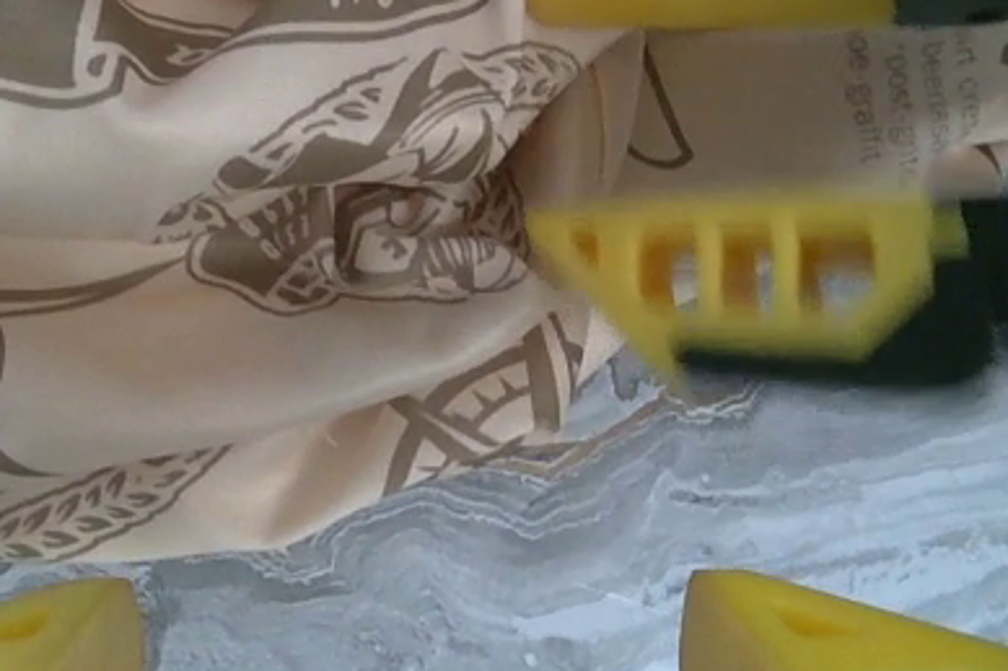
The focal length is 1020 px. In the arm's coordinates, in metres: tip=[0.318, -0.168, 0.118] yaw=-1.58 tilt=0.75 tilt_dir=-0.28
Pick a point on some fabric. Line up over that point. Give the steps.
Fabric: pixel (66, 112)
Going straight down, the gripper lands at: (277, 581)
Offset right in the image ≈ -0.038 m
Offset up in the image ≈ 0.061 m
Image right, in the arm's axes = (cos(yaw), sin(yaw)) = (cos(-1.58), sin(-1.58)) = (-0.009, -1.000)
Image up, in the arm's axes = (-sin(yaw), cos(yaw)) = (1.000, -0.009)
Move = offset right × image right + offset up × image up = -0.038 × (-0.009, -1.000) + 0.061 × (1.000, -0.009) = (0.061, 0.037) m
New position = tip + move = (0.318, -0.168) + (0.061, 0.037) = (0.379, -0.131) m
Distance to move = √(0.061² + 0.037²) = 0.071 m
Lined up before the move (within 0.02 m)? 0.071 ≥ 0.02, so no
